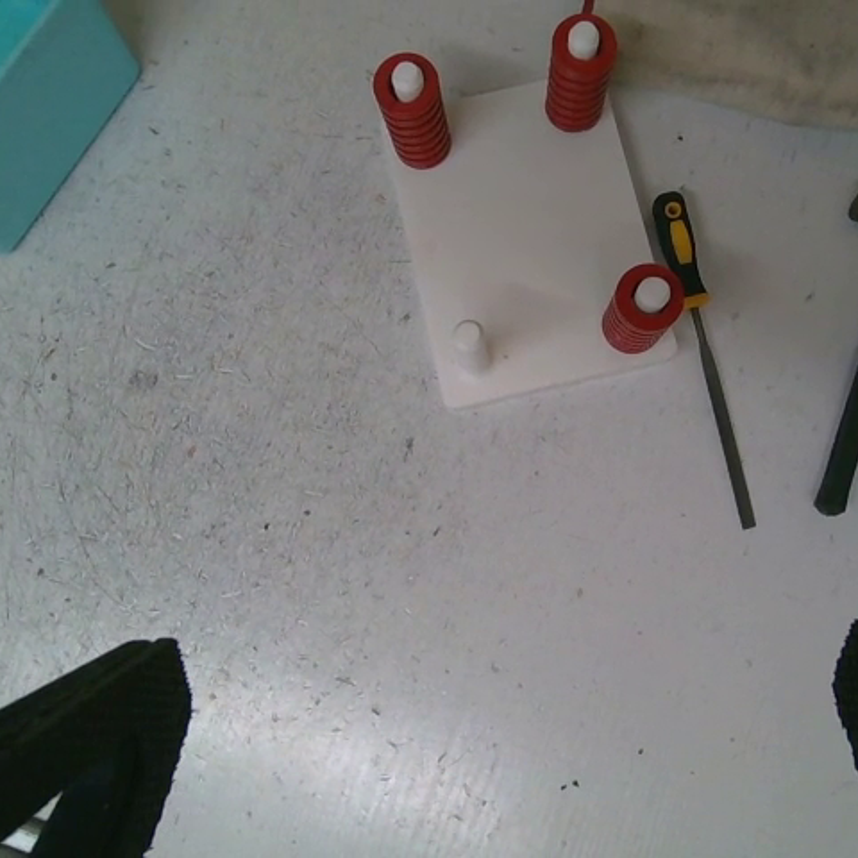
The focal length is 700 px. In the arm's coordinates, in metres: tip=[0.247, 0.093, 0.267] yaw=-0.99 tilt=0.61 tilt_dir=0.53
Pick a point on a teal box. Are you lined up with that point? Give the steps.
Teal box: pixel (27, 75)
Spot straight below the gripper: (491, 566)
Offset right in the picture: about -0.216 m
Offset up in the picture: about 0.229 m
Picture right, in the arm's axes = (cos(yaw), sin(yaw)) = (cos(-0.99), sin(-0.99)) = (0.549, -0.836)
Picture up, in the arm's axes = (-sin(yaw), cos(yaw)) = (0.836, 0.549)
Move = offset right * picture right + offset up * picture up = -0.216 * (0.549, -0.836) + 0.229 * (0.836, 0.549) = (0.073, 0.306) m
New position = tip + move = (0.247, 0.093) + (0.073, 0.306) = (0.320, 0.399) m
Length of the move = sqrt(0.073^2 + 0.306^2) = 0.315 m
Lined up (within 0.02 m)? 0.315 >= 0.02, so no
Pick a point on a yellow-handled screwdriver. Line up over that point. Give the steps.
Yellow-handled screwdriver: pixel (671, 215)
Spot straight below the gripper: (491, 566)
Offset right in the picture: about 0.093 m
Offset up in the picture: about 0.177 m
Picture right, in the arm's axes = (cos(yaw), sin(yaw)) = (cos(-0.99), sin(-0.99)) = (0.549, -0.836)
Picture up, in the arm's axes = (-sin(yaw), cos(yaw)) = (0.836, 0.549)
Move = offset right * picture right + offset up * picture up = 0.093 * (0.549, -0.836) + 0.177 * (0.836, 0.549) = (0.199, 0.019) m
New position = tip + move = (0.247, 0.093) + (0.199, 0.019) = (0.446, 0.112) m
Length of the move = sqrt(0.199^2 + 0.019^2) = 0.200 m
Lined up already (within 0.02 m)? 0.200 >= 0.02, so no
